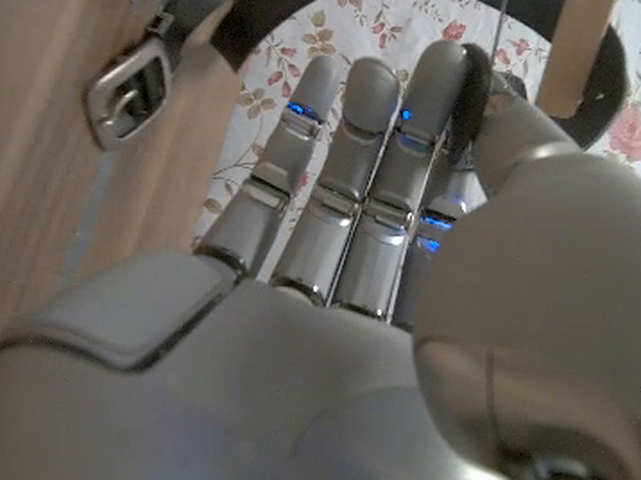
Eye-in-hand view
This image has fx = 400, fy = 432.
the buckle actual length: 7 cm
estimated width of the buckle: 4 cm
